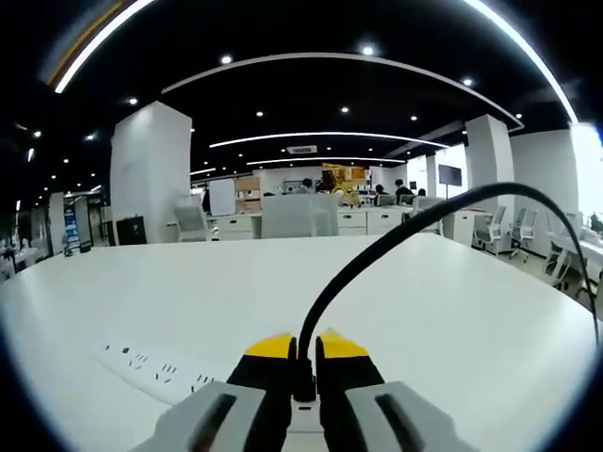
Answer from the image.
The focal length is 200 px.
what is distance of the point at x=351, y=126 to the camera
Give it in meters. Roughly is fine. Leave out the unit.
4.32
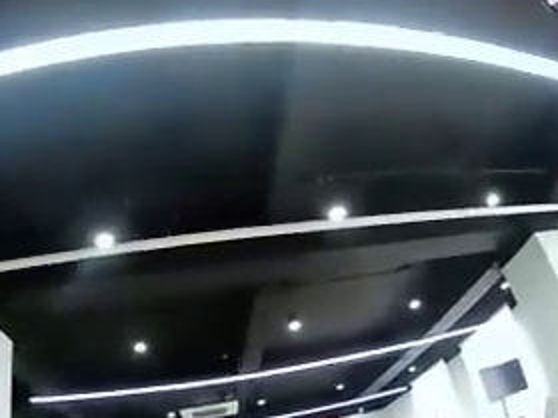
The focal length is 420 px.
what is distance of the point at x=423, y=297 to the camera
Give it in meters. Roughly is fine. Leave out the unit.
5.09
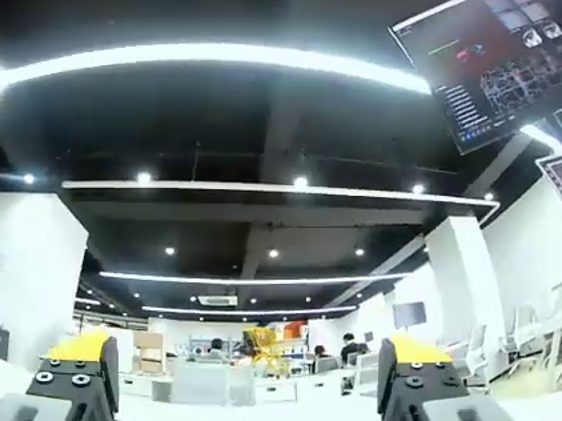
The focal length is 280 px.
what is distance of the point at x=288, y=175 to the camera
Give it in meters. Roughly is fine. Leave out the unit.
3.32
